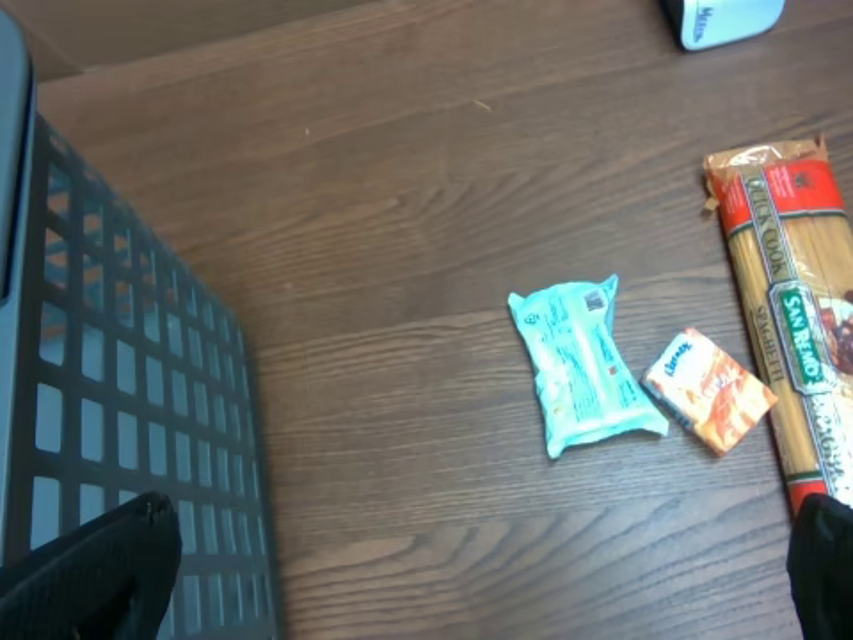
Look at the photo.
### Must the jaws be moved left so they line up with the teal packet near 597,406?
nope

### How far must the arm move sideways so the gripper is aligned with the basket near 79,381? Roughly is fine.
left 16 centimeters

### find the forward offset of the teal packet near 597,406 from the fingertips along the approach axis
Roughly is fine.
26 centimeters

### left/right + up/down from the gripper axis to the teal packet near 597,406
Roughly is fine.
right 8 centimeters, then down 15 centimeters

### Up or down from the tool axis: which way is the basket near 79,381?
down

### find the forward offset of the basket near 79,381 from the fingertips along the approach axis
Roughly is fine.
13 centimeters

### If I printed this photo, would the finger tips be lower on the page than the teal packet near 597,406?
yep

